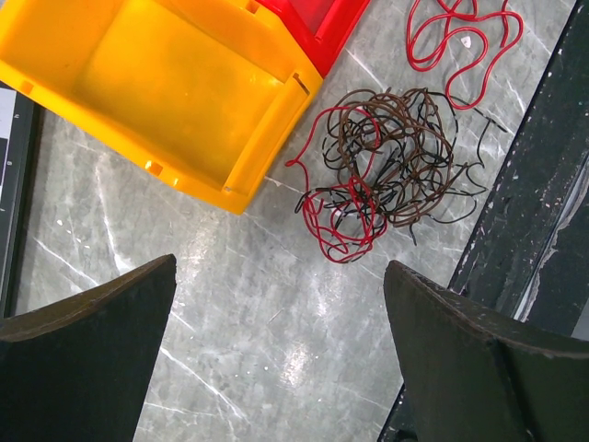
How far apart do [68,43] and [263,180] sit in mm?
169

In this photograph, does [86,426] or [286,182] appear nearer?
[86,426]

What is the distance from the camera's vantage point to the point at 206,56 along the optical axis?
11.32 inches

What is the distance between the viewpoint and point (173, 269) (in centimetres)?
14.9

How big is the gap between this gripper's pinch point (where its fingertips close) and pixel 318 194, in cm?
16.0

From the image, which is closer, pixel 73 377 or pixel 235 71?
pixel 73 377

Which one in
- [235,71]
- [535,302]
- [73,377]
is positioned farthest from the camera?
[535,302]

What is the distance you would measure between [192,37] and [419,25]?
18.6cm

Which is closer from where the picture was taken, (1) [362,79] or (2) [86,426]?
(2) [86,426]

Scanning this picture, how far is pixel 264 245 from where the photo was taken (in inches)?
11.87

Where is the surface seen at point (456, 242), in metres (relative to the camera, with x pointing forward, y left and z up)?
(0.310, -0.141, -0.017)

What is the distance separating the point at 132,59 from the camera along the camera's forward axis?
0.933ft

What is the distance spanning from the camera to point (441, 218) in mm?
308

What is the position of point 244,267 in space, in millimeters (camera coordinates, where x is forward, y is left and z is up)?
(302, 41, -37)

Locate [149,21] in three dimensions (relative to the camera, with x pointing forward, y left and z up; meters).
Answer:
(0.283, 0.114, 0.160)

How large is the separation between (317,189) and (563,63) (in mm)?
236

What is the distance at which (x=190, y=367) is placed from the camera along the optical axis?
1.000ft

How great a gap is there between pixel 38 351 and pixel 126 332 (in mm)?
37

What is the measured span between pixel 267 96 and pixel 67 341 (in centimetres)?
25.1

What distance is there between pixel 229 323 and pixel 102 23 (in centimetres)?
25.6

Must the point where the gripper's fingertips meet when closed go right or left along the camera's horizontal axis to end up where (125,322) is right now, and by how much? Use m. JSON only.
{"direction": "left", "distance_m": 0.043}

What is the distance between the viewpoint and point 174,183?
0.219 metres

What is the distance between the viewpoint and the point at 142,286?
0.381 ft

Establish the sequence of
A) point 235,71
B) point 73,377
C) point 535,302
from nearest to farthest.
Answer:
point 73,377 < point 235,71 < point 535,302

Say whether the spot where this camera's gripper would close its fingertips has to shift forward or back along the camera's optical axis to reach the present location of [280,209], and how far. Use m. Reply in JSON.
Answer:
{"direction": "forward", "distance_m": 0.151}

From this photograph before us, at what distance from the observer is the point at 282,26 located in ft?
0.720

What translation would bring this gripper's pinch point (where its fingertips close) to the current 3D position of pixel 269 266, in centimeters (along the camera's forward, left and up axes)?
(15.4, 1.4, -1.9)
